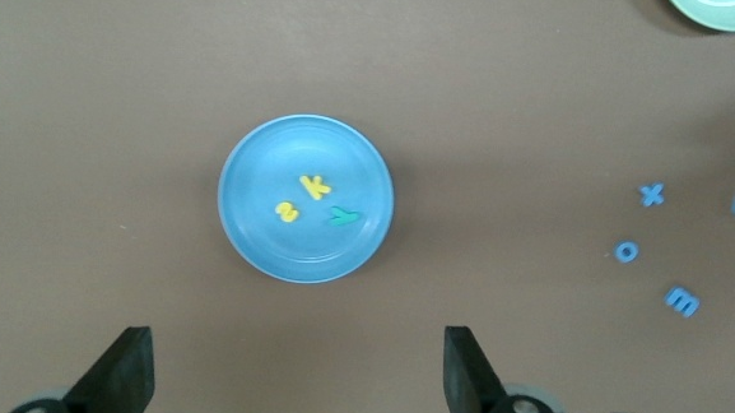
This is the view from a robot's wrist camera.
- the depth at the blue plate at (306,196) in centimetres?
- Roughly 58 centimetres.
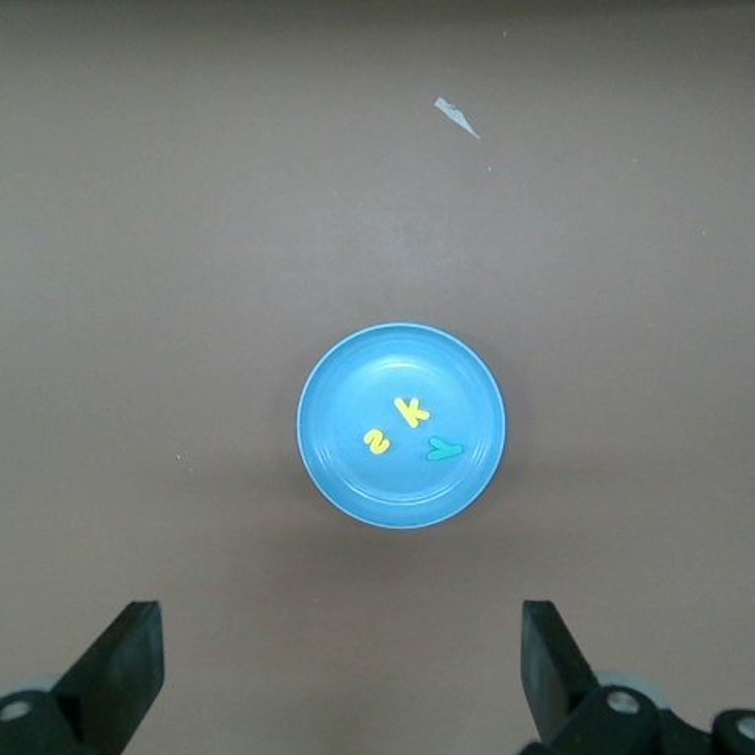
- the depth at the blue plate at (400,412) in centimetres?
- Roughly 59 centimetres.
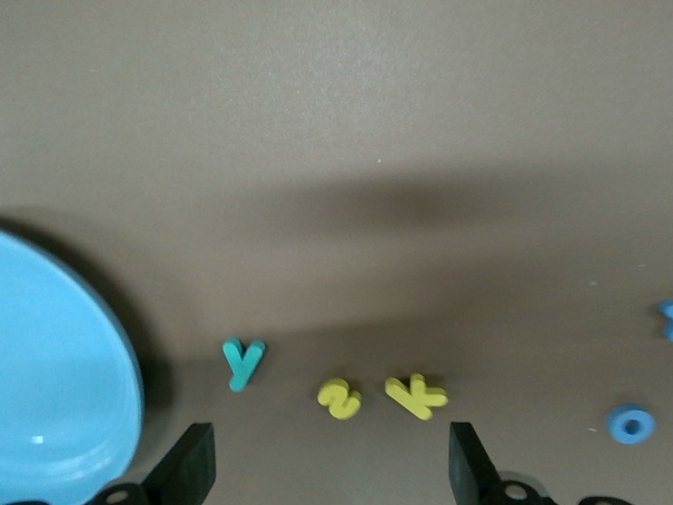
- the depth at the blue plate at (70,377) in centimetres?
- Roughly 26 centimetres.
